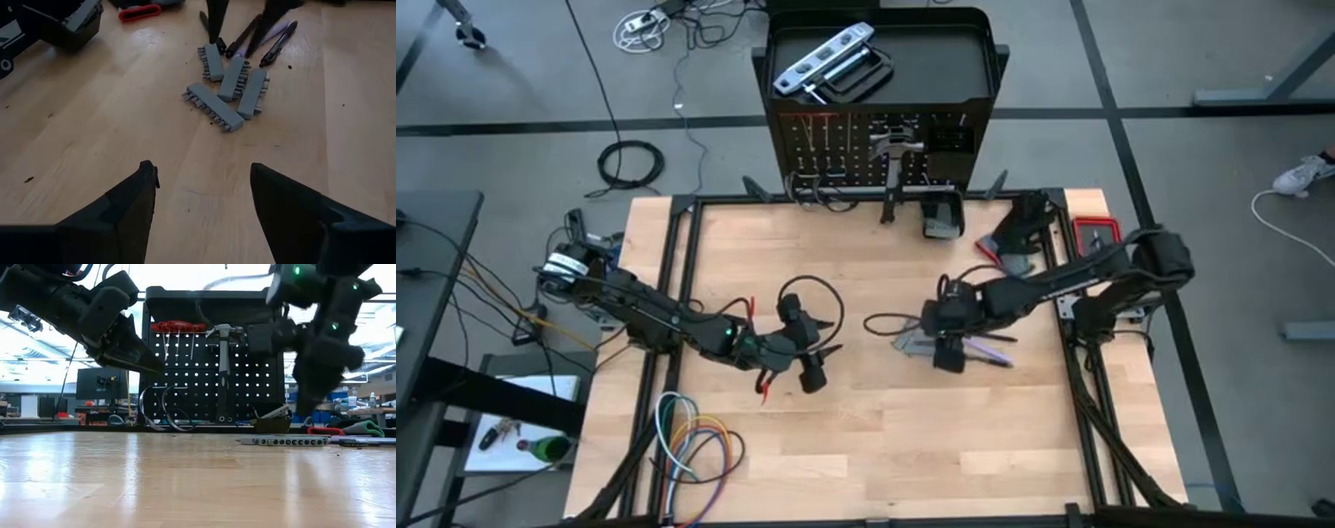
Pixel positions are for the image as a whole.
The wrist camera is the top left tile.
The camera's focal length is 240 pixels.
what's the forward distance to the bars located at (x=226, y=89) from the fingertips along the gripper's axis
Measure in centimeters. Looks like 19.4cm.
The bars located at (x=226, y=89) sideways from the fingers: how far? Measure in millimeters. Looks like 46mm right.
